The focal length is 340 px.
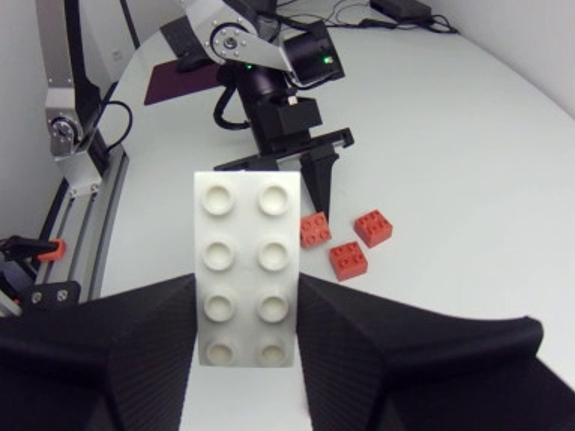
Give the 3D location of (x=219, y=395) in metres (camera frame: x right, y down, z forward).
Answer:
(-0.057, 0.166, 0.278)

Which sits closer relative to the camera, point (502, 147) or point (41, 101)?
point (502, 147)

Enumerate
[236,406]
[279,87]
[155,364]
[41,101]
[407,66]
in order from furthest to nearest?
[41,101]
[407,66]
[279,87]
[236,406]
[155,364]

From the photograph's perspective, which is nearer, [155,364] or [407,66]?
[155,364]

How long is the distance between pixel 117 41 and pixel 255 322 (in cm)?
301.0

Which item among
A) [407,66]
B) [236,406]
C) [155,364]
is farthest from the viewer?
[407,66]

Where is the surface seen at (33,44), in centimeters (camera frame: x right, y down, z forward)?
(-150.0, -101.2, 143.3)

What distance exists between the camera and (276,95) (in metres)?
0.334

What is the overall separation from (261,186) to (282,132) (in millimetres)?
237

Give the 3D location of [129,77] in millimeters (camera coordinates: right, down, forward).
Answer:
(-433, -382, 821)

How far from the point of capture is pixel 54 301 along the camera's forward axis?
0.299 meters

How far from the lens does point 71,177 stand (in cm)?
42.4

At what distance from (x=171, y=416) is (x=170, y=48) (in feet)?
3.574

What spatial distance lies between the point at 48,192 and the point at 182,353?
202.8 cm

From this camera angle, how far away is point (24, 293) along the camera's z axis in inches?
12.04

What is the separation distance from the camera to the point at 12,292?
0.999ft

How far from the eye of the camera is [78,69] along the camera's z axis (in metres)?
0.346

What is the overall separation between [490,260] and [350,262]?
0.554 feet

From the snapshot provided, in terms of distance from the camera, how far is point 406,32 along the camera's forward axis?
0.834 meters

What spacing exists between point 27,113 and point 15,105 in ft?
0.348

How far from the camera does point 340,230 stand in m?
0.396

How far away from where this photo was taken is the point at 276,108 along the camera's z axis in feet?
1.048

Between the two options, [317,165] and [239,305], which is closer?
[239,305]
